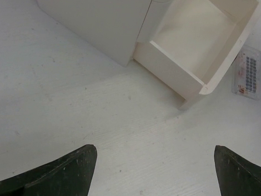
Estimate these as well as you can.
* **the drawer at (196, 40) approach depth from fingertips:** 32.8 cm
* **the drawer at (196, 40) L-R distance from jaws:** 7.3 cm right
